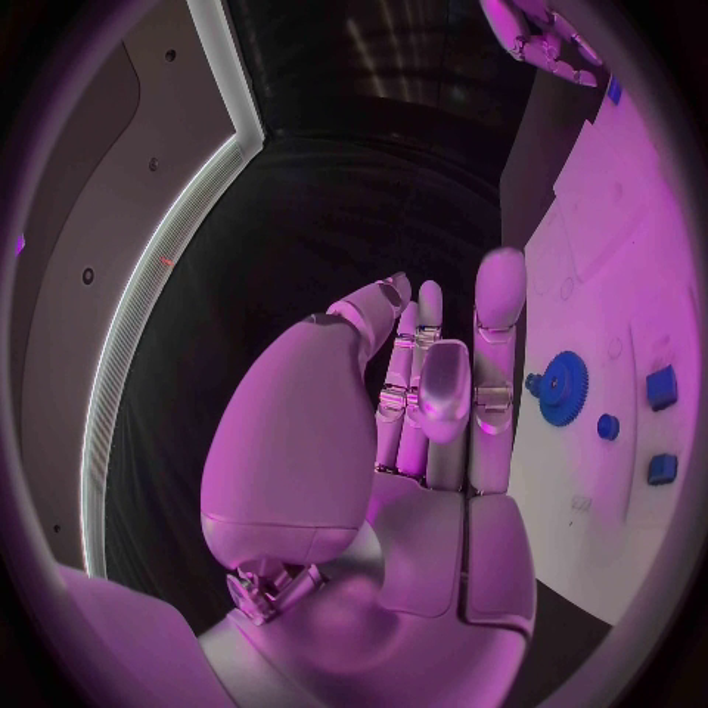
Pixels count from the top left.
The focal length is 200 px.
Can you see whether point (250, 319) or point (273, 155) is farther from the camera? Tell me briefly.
Point (273, 155), I'd say.
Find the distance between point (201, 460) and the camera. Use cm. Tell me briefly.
It's roughly 56.0 cm from the lens.
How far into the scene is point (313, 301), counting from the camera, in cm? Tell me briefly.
Approximately 64.7 cm.
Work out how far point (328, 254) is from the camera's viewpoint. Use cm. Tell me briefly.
About 68.8 cm from the camera.
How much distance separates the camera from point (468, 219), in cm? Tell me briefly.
That's 67.4 cm.
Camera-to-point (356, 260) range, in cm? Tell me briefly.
It's 66.8 cm away.
